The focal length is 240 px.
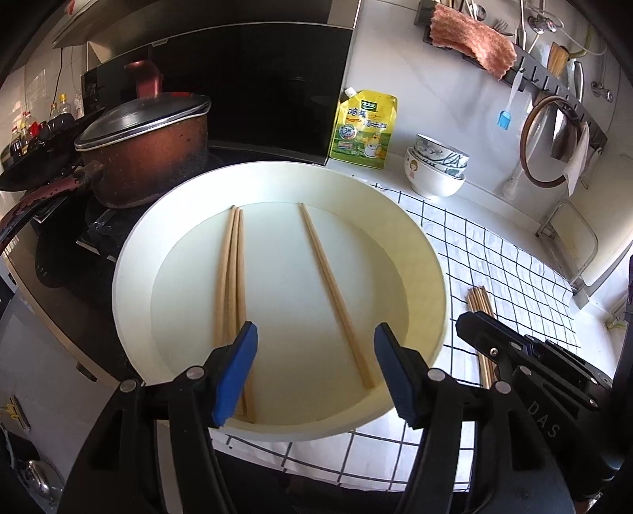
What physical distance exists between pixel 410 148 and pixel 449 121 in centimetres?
12.7

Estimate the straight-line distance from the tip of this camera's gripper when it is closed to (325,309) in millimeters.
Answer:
91

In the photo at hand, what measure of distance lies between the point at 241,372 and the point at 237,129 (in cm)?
52.4

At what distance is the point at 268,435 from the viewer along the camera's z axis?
0.100 m

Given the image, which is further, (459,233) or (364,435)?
(459,233)

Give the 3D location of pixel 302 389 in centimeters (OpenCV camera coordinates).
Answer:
(-1.1, 9.6, 17.0)

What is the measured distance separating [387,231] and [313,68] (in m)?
0.341

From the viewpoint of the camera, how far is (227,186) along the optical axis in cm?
27.1

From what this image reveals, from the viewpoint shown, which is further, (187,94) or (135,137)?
(187,94)

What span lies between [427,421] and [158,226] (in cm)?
26.3

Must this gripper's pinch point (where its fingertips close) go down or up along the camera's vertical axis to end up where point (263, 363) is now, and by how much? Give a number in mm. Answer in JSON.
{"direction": "down", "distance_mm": 43}

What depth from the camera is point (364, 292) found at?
0.243 metres

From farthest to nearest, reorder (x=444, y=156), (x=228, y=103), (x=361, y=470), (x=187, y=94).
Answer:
(x=228, y=103), (x=444, y=156), (x=187, y=94), (x=361, y=470)

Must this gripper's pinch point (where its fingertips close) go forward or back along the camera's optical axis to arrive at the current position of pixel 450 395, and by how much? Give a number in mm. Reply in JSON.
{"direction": "back", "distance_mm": 69}

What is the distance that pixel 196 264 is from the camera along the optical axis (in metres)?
0.229

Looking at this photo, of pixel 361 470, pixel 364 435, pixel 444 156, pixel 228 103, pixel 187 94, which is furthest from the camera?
pixel 228 103

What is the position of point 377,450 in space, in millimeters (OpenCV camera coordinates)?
(52, 158, 158)

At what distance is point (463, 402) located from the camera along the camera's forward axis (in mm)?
62

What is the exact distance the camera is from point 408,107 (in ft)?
1.374

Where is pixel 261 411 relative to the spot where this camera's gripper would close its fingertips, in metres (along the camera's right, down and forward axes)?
(-0.040, 0.073, 0.022)

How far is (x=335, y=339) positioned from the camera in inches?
8.00

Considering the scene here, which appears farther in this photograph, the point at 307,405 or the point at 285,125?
the point at 285,125

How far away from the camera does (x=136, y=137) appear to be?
0.536 ft

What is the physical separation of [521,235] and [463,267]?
35.9 cm

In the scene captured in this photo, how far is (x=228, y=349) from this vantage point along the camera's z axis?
0.092 metres

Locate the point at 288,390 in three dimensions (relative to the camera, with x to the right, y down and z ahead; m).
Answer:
(-0.021, 0.096, 0.168)

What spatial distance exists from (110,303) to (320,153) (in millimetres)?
460
